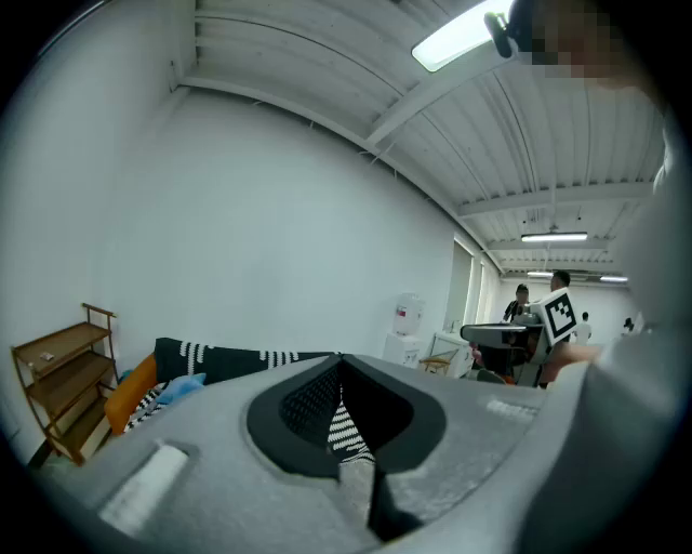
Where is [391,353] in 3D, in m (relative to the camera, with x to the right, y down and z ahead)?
(0.530, 0.859, 1.594)

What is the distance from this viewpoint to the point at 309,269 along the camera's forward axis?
4.280 ft

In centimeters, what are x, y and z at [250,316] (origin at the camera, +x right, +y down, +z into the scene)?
(-68.6, 32.5, 109.9)

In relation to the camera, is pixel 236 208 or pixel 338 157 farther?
pixel 338 157

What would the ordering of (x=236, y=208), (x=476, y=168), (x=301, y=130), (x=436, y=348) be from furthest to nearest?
(x=436, y=348) → (x=476, y=168) → (x=301, y=130) → (x=236, y=208)

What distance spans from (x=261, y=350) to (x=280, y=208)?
1125 millimetres

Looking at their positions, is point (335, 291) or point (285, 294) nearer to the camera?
point (285, 294)

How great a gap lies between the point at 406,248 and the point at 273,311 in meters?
1.534

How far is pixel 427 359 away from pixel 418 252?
1.244 meters

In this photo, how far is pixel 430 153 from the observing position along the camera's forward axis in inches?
56.87

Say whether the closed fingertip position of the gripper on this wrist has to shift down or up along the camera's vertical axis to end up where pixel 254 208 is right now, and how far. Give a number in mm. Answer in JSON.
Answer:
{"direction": "up", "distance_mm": 543}

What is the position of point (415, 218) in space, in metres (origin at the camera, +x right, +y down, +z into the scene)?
(0.930, -0.698, 1.899)

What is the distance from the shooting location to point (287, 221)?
121.2 cm

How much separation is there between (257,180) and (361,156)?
1109mm

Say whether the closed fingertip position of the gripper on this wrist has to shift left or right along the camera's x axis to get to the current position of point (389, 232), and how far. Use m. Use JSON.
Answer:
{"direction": "right", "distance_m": 0.505}

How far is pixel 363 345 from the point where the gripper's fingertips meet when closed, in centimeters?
161.3

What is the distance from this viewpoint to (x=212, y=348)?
92.9 cm

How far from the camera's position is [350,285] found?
58.16 inches

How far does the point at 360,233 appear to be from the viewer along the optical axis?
1.521 m

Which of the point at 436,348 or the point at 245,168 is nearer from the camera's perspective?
the point at 245,168

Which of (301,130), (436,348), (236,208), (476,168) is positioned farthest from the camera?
(436,348)

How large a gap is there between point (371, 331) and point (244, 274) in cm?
127.5

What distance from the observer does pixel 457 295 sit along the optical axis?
103.60 inches

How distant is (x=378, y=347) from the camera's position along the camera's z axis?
165.0cm

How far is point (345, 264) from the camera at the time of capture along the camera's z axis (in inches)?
57.06

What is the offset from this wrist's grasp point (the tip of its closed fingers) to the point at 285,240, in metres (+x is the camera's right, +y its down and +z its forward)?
(-0.446, -0.305, 1.105)

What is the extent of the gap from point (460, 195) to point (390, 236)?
1.445 meters
